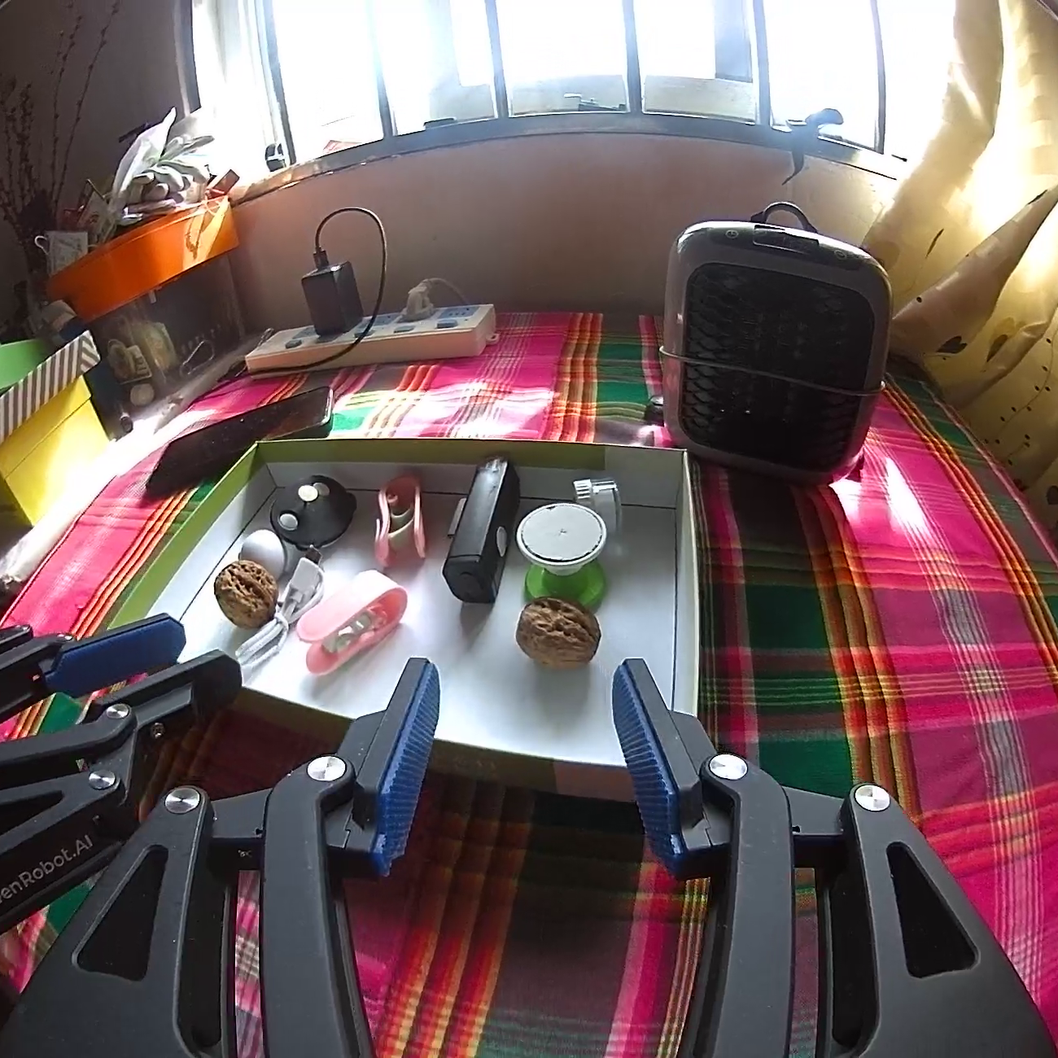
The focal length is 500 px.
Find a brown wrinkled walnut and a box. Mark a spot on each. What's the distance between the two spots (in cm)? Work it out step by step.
Brown wrinkled walnut: at (558, 633), depth: about 17.2 cm
Box: at (518, 721), depth: about 16.9 cm
Difference across the image: about 3.4 cm
Depth difference = 17.2 - 16.9 = 0.3 cm
Total distance = sqrt(difference across the image^2 + depth difference^2) = sqrt(3.4^2 + 0.3^2) = 3.4 cm
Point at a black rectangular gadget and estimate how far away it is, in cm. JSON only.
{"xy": [206, 453], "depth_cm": 32.1}
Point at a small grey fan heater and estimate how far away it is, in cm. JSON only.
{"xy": [776, 317], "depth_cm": 19.1}
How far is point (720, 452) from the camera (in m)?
0.25
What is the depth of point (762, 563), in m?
0.21
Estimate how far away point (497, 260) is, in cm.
49.3
